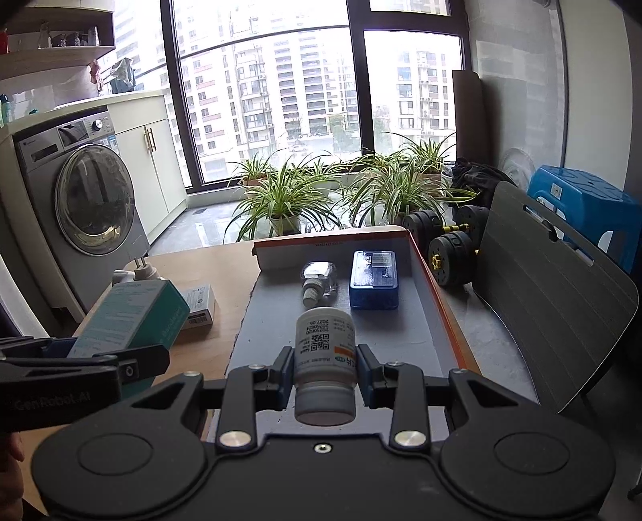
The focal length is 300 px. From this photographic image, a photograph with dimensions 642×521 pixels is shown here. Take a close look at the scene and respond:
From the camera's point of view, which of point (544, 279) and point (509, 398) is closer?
point (509, 398)

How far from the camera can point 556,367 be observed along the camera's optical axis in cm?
50.7

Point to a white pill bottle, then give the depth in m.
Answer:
(324, 352), 0.124 m

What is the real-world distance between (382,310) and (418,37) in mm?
1903

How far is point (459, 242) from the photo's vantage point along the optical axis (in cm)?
86.9

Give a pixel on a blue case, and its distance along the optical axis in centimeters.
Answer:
[374, 278], 34.5 centimeters

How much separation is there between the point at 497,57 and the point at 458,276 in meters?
1.309

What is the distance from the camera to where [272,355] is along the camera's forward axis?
30.9 cm

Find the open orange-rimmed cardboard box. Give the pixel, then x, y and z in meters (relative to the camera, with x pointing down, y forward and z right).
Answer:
[401, 336], at (0.059, 0.308, 0.083)

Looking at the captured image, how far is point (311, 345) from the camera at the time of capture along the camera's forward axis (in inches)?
5.02

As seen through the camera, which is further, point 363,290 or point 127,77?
point 127,77

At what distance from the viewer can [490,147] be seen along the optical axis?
1.411 m

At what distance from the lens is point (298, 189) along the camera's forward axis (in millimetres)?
1284

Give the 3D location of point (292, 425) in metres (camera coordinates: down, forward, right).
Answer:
(0.125, 0.238, -0.027)

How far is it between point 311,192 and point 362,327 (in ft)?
3.678

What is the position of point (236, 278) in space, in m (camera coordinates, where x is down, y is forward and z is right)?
(-0.005, 0.445, -0.132)

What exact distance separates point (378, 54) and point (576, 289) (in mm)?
1703

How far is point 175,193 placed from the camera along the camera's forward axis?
1.733m

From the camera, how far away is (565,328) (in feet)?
1.614

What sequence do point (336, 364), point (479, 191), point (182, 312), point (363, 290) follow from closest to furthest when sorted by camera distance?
point (336, 364)
point (182, 312)
point (363, 290)
point (479, 191)

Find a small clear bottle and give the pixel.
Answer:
(319,281)
